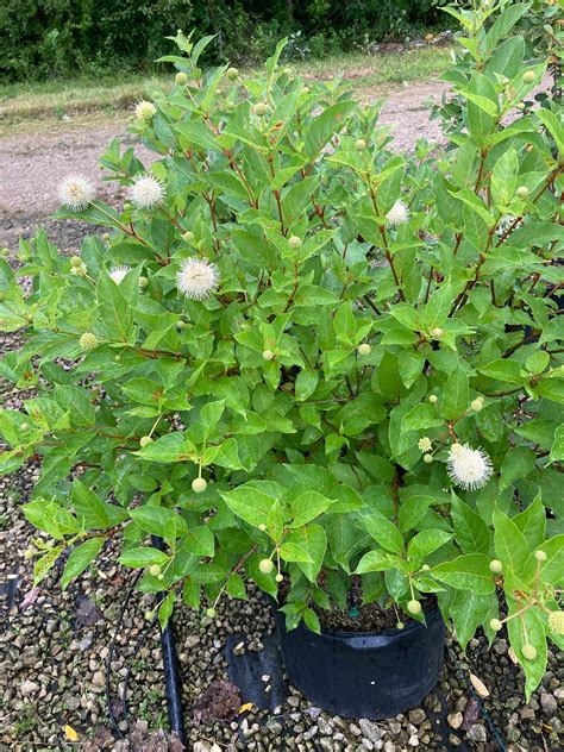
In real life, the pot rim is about 1 ft long.
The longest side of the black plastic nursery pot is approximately 1 ft.
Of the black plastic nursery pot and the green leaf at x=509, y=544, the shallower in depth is the green leaf.
